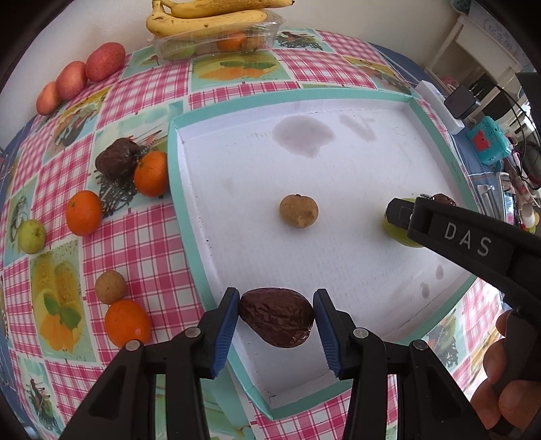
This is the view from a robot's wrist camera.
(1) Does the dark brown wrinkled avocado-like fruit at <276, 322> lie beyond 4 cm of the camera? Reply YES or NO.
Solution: YES
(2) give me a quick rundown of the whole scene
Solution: A white tray with a teal rim sits on a pink checked tablecloth with fruit prints. Black gripper fingers hold a dark wrinkled fruit over the tray, and another black gripper comes in from the right. Oranges and other loose fruit lie to the left, with bananas in a clear container at the top.
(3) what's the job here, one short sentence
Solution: Fruit seems to be getting moved into or out of a tray with grippers.
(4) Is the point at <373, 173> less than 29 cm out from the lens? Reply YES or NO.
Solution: YES
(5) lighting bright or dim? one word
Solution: Bright
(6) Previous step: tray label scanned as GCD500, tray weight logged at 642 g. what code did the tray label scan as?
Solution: GCD500
